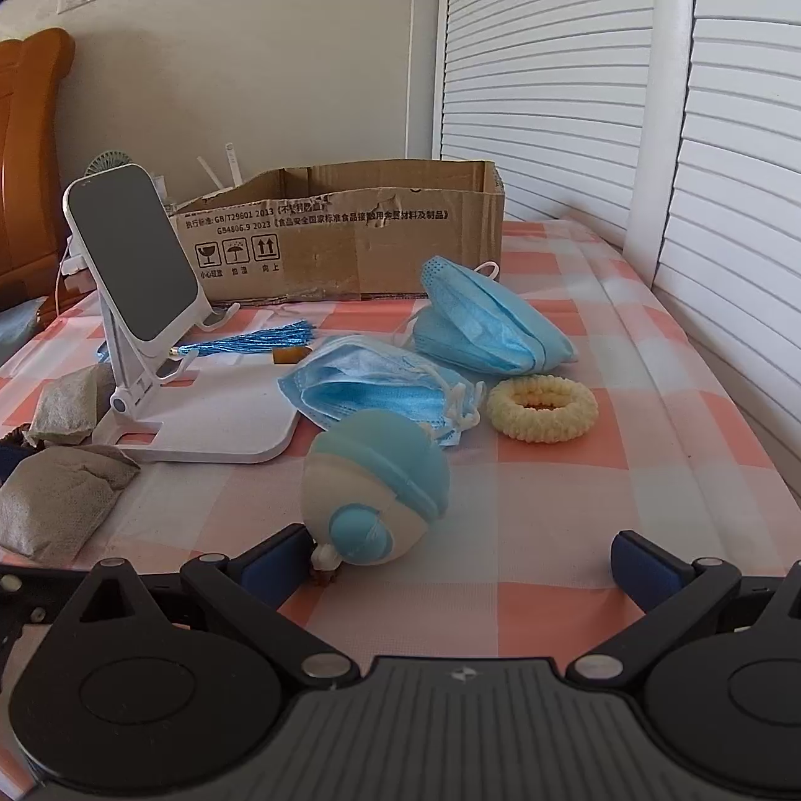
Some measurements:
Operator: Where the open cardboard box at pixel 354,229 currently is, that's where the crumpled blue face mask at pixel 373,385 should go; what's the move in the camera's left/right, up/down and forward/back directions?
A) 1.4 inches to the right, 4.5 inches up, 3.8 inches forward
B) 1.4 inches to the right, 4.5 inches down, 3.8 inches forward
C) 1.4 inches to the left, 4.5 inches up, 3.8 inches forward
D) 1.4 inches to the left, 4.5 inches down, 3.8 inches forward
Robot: C) 1.4 inches to the left, 4.5 inches up, 3.8 inches forward
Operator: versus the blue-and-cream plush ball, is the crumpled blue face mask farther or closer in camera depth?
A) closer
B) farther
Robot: B) farther
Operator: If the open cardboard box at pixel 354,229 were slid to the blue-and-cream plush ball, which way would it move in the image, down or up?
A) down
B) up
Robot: A) down
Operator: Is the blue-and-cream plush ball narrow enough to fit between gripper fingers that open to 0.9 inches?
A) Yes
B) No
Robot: B) No
